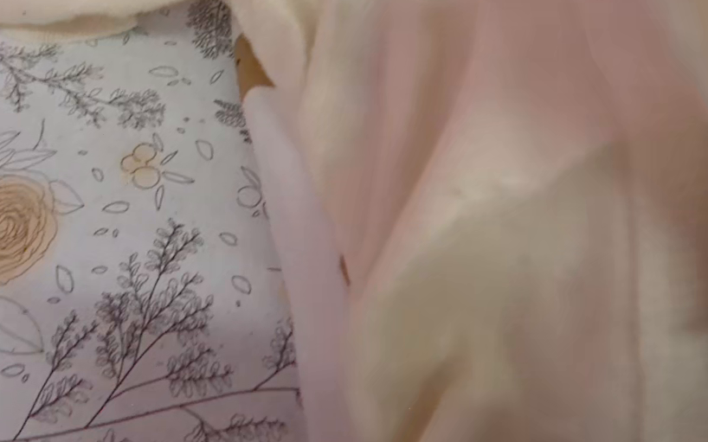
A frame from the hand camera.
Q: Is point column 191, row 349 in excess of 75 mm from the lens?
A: Yes.
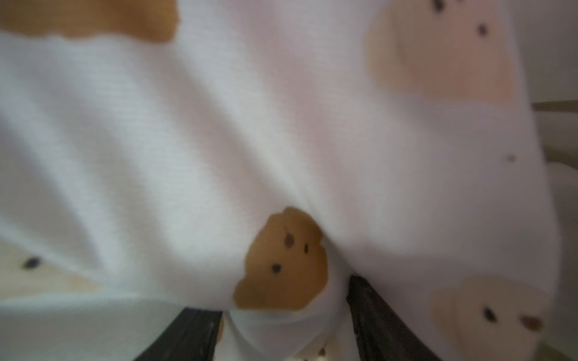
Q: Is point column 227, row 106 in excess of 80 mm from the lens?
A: No.
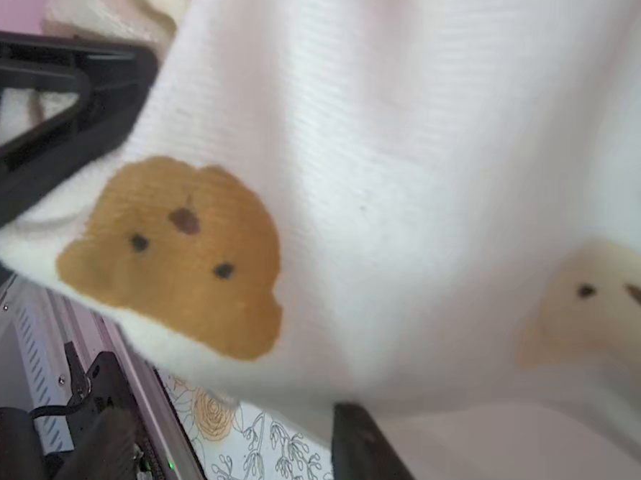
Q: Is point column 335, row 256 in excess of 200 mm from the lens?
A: No.
